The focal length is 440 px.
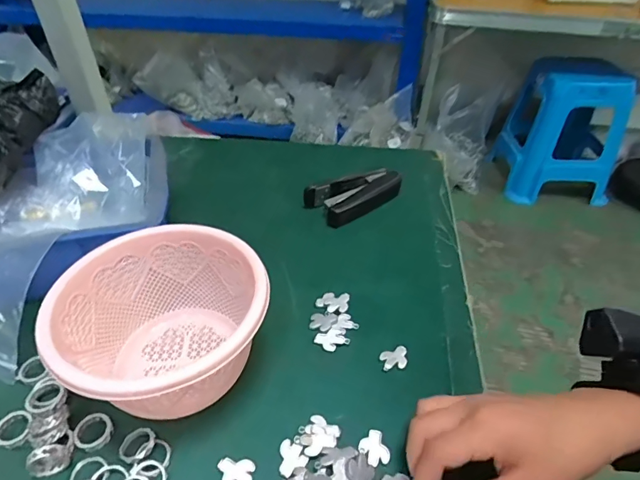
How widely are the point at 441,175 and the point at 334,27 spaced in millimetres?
1554

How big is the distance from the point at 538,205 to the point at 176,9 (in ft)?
5.62

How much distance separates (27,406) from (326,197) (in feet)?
1.12

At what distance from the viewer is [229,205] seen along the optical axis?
1.780 feet

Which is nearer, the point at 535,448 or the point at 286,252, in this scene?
the point at 535,448

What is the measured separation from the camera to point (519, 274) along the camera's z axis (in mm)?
1535

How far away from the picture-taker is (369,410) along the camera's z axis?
33.6 cm

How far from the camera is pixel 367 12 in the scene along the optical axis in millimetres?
2294

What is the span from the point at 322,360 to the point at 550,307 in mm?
1276

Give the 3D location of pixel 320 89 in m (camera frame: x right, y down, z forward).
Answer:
(0.003, -0.692, 2.015)

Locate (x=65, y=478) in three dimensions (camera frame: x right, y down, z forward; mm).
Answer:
(-171, 160, 295)

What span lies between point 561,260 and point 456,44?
1051 mm

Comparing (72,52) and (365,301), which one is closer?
(365,301)

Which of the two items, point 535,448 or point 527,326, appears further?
point 527,326

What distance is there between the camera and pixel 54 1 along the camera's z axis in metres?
0.44

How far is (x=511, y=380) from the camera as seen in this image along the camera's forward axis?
1.17 m

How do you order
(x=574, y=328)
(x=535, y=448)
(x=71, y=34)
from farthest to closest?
(x=574, y=328) > (x=71, y=34) > (x=535, y=448)

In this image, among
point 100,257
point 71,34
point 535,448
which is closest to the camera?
point 535,448

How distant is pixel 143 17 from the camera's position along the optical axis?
1.77 m

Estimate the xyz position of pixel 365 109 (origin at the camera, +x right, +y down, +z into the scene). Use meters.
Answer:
(0.225, -0.639, 2.159)

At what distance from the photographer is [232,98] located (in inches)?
80.47

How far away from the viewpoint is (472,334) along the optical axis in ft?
1.27

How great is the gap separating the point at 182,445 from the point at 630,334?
305mm
